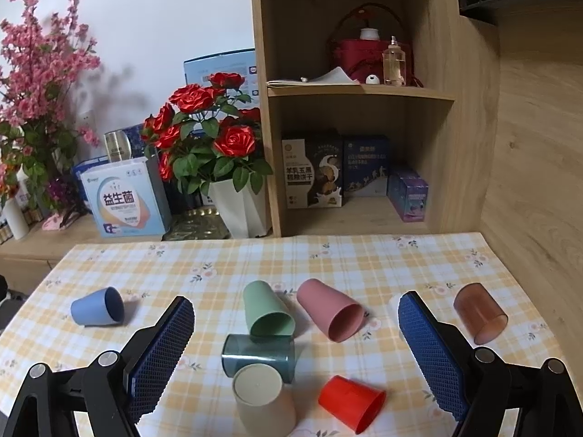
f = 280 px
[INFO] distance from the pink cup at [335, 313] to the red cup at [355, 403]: 0.142 metres
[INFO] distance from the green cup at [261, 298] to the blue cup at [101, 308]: 0.303 metres
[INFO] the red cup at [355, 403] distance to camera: 0.270 metres
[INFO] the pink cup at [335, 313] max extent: 0.120 metres
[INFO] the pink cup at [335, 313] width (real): 0.062 metres
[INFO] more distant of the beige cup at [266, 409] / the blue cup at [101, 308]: The blue cup
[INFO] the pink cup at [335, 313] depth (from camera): 0.388 metres
